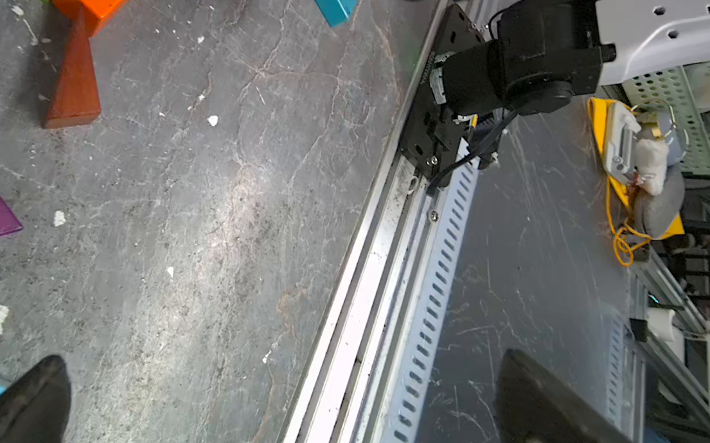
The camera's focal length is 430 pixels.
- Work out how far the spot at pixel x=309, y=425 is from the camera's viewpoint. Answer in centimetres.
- In this image, the depth of the spot at pixel x=309, y=425 is roughly 33.4 centimeters.
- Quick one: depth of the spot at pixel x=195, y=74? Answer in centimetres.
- From the viewpoint of this photo, the spot at pixel x=195, y=74 is 27.2 centimeters away.
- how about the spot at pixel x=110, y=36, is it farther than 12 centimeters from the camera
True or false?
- true
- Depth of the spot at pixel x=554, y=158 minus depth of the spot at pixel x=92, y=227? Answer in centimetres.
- Taking the spot at pixel x=92, y=227 as the reference, the spot at pixel x=554, y=158 is farther away by 40.0 centimeters.
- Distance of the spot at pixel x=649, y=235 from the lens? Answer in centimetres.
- From the lens, the spot at pixel x=649, y=235 is about 76.1 centimeters away.
